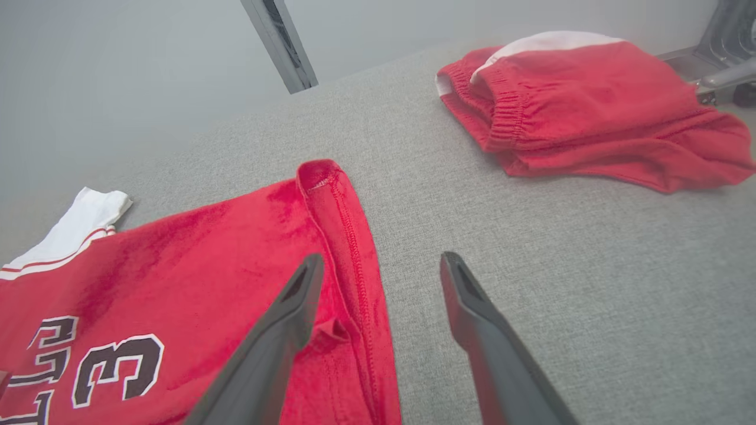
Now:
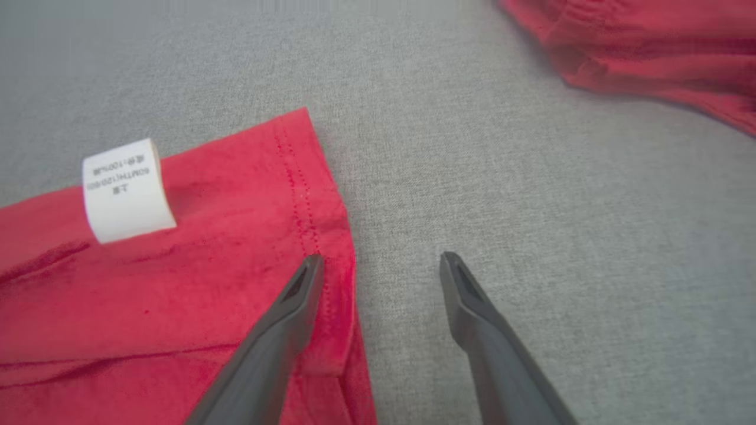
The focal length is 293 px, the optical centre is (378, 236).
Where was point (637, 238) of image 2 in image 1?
[567, 285]
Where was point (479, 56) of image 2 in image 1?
[443, 161]
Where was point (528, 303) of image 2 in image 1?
hidden
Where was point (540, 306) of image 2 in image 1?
hidden
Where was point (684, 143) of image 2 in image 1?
[601, 206]
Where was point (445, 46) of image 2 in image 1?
[418, 156]
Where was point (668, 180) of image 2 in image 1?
[589, 238]
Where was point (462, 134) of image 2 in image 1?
[435, 223]
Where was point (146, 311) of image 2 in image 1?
hidden
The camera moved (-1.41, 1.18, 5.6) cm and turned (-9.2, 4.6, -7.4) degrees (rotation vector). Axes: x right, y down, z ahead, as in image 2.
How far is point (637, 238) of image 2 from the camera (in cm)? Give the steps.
Same point in image 1: (567, 285)
Lens distortion: small
Without the rotation = (567, 285) rotated by (9.2, -4.6, 7.4) degrees = (528, 257)
Disparity in x = 528 - 637 = -109 px
Pixels from centre = 528 - 378 = 150 px
Depth = (focal length * move right - pixels from centre * move ahead) / disparity = (293 * (-1.41) - 150 * 5.6) / (-109) = (-413.13 - 840) / (-109) = -1253.13 / (-109) = 11.5 cm
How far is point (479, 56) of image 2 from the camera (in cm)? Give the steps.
Same point in image 1: (443, 161)
Lens distortion: small
Without the rotation = (443, 161) rotated by (9.2, -4.6, 7.4) degrees = (434, 118)
Disparity in y = 118 - 56 = 62 px
Pixels from centre = 118 - 236 = -118 px
Depth = (focal length * move down - pixels from centre * move ahead) / disparity = (293 * 1.18 - (-118) * 5.6) / 62 = (345.74 - (-660.8)) / 62 = 1006.54 / 62 = 16.2 cm
